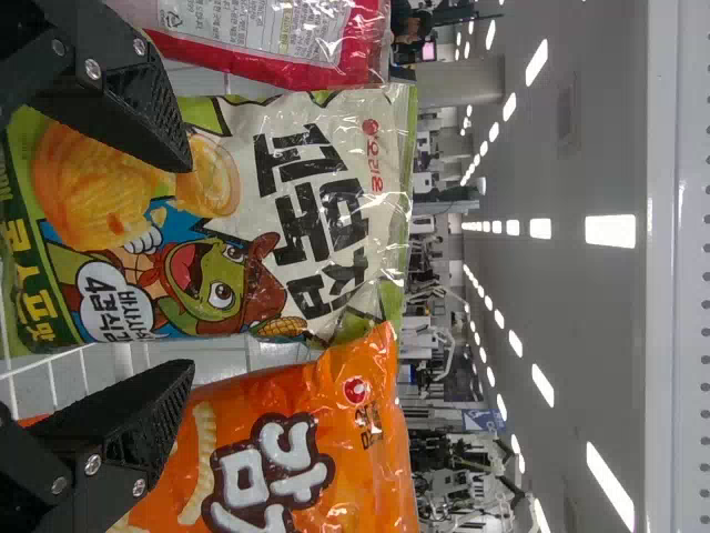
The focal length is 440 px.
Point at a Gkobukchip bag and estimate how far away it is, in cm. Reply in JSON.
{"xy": [274, 241], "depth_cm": 23.4}
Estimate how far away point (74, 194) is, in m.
0.214
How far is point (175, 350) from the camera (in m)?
0.306
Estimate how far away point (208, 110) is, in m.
0.235
